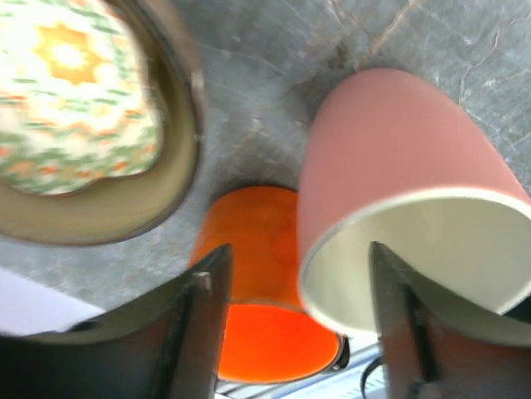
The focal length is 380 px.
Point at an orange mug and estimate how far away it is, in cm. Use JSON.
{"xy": [273, 344], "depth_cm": 23.4}
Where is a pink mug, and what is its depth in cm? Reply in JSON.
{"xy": [402, 174], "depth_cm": 10.7}
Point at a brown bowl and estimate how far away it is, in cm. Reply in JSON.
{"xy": [117, 210], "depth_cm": 16.4}
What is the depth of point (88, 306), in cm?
31.8
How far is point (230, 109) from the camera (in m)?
0.197
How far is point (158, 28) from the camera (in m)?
0.109
